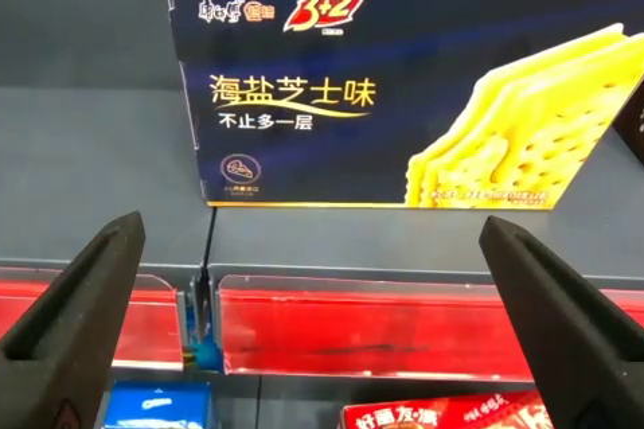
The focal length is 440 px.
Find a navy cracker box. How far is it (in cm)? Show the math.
Pixel: (374, 102)
Edges: (188, 104), (621, 104)
Apparent size = 621 - 188 = 433 px
True size ≈ 16.1 cm
Distance = focal length × true size / apparent size = 440 × 16.1 / 433 = 16.4 cm
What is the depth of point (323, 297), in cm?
17.8
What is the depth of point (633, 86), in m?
0.156
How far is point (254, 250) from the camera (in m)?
0.191
